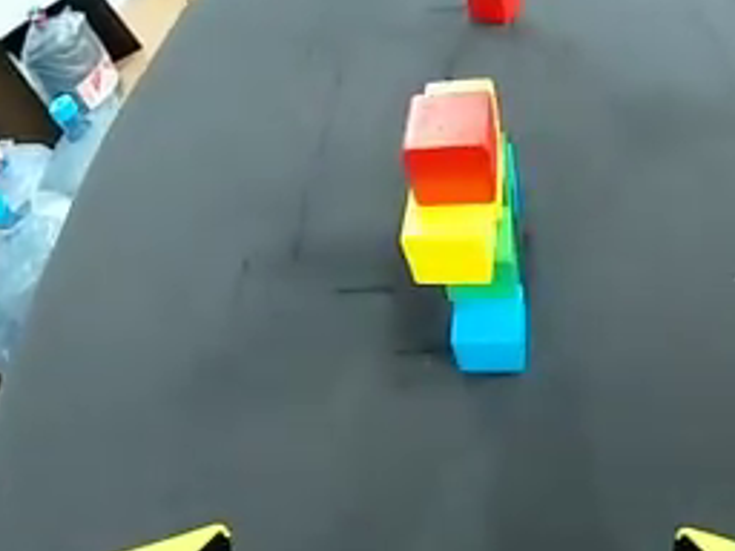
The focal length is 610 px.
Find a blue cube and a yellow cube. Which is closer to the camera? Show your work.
Blue cube: pixel (489, 334), depth ≈ 26.1 cm
Yellow cube: pixel (452, 239), depth ≈ 21.5 cm
Depths: 21.5 < 26.1
Answer: yellow cube
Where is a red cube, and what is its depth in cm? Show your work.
Pixel: (452, 139)
Opposite edges: (403, 149), (498, 149)
Apparent size = 498 - 403 = 95 px
Actual size ≈ 3.2 cm
Depth = focal length · actual size / apparent size = 610 · 3.2 / 95 = 20.5 cm
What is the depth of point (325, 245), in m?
0.340
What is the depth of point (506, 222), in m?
0.250
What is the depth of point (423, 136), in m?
0.202
